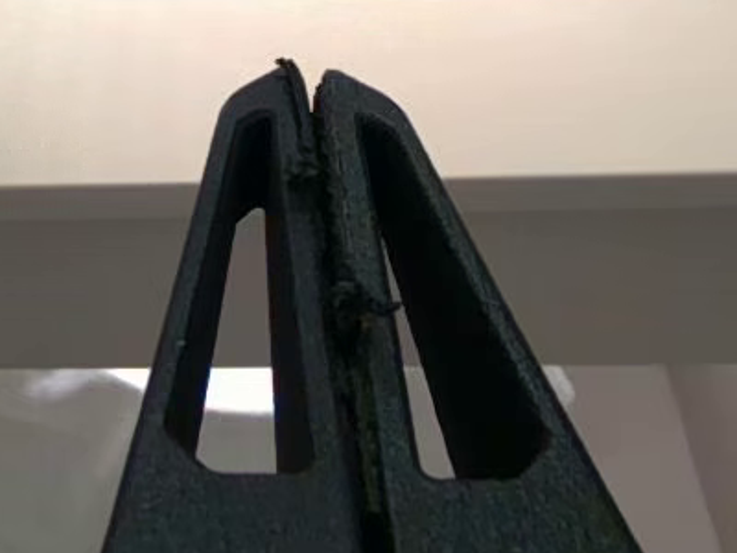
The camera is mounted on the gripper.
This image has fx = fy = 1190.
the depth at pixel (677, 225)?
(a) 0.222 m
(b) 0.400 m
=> (b)
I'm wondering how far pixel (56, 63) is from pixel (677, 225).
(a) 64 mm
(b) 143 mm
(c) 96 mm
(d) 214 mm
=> (d)
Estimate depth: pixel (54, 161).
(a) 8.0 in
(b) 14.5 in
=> (b)
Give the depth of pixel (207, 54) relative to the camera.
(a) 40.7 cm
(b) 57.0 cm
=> (a)
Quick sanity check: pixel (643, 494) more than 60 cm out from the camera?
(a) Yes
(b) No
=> (a)
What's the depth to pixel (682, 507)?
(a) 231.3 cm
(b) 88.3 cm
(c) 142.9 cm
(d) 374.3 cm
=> (b)
